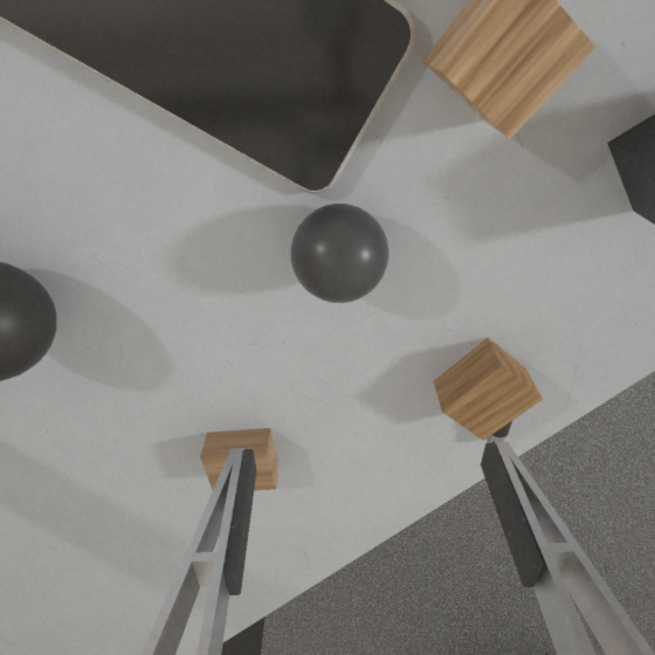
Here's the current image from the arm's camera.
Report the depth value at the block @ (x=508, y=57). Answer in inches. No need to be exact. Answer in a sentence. Along the camera's viewing axis, the block @ (x=508, y=57) is 6 inches out.
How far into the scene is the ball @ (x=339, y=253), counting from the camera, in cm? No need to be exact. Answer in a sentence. The camera is separated from the ball @ (x=339, y=253) by 19 centimeters.
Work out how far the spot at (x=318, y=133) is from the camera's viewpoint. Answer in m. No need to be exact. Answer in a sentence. From the lens, the spot at (x=318, y=133) is about 0.19 meters away.
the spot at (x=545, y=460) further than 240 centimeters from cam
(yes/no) no
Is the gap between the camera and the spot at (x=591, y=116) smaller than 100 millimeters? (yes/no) no
